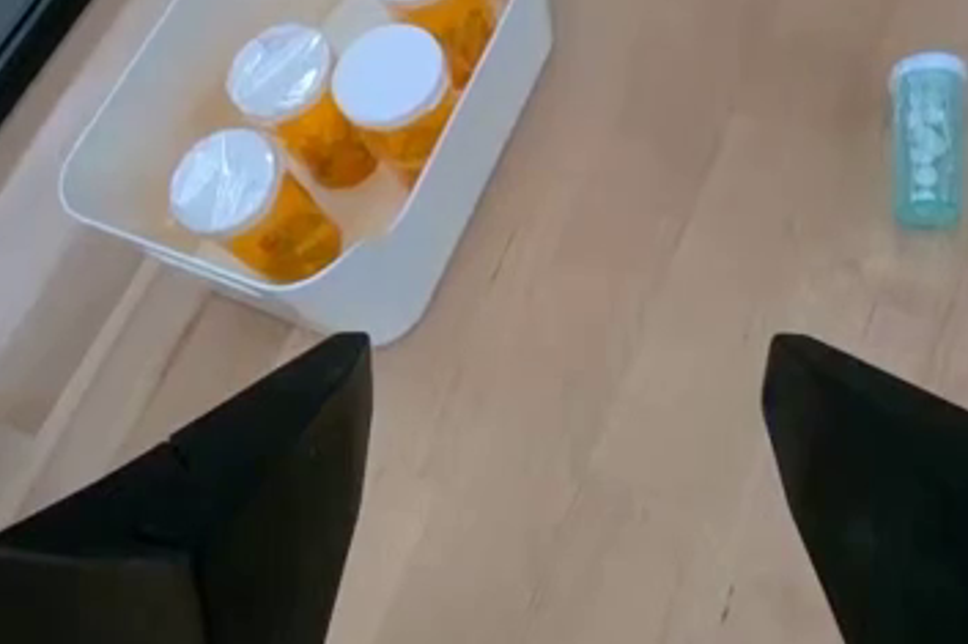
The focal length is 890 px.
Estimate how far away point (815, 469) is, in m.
0.09
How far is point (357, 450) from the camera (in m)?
0.10
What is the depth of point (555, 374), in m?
0.35
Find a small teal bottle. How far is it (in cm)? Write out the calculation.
Location: (928, 78)
Edges: (928, 53), (928, 228)
Apparent size = 228 − 53 = 175 px
Physical size ≈ 6.7 cm
Depth = focal length × physical size ÷ apparent size = 890 × 6.7 ÷ 175 = 34.1 cm
